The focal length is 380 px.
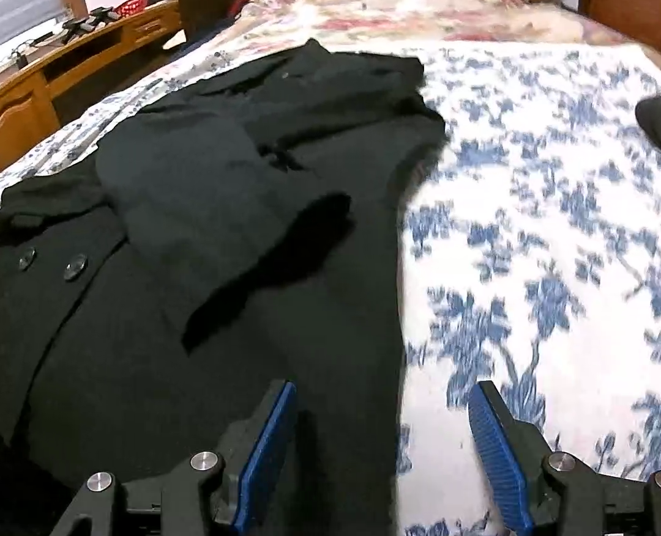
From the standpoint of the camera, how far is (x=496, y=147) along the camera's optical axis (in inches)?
10.63

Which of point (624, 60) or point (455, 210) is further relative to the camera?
point (624, 60)

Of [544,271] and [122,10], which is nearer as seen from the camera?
[544,271]

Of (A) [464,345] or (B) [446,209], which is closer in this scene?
(A) [464,345]

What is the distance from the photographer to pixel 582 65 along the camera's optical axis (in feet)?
1.483

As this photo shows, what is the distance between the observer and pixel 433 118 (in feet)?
0.950

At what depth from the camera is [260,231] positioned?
0.561 ft

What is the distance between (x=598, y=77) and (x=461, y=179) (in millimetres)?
404

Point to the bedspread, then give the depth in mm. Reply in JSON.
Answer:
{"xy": [570, 274], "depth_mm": 159}

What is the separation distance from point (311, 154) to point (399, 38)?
2.099 feet

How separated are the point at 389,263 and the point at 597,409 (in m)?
0.102

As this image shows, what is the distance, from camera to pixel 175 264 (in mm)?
171

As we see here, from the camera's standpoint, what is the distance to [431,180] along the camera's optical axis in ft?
0.770

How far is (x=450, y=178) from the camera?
235 millimetres

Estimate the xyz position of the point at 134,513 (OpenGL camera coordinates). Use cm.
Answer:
(-4.4, -5.0, -6.4)

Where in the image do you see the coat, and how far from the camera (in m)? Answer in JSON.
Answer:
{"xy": [172, 335], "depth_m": 0.156}

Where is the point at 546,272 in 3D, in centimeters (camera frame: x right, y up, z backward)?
(9.8, -0.1, -16.1)

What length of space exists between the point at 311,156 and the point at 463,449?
20.4 centimetres

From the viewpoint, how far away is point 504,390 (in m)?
0.124
